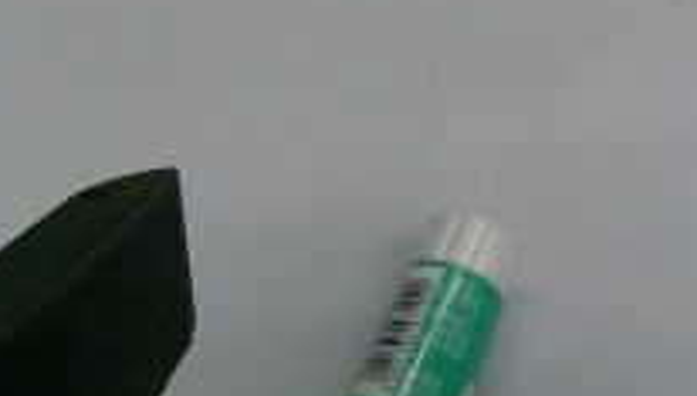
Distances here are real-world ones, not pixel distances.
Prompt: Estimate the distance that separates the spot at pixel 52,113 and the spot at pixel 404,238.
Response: Around 10.5cm.

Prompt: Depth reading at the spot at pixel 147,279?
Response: Around 9.0cm.

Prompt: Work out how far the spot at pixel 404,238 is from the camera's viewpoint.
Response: Around 19.6cm.

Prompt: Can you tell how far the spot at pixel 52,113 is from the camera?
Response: Around 21.8cm.

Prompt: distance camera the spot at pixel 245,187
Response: Around 20.5cm.

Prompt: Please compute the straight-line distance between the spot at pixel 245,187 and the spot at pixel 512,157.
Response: Around 7.5cm.

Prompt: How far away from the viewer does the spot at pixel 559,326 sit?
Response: Around 18.1cm.

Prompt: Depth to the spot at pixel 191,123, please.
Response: Around 21.6cm.

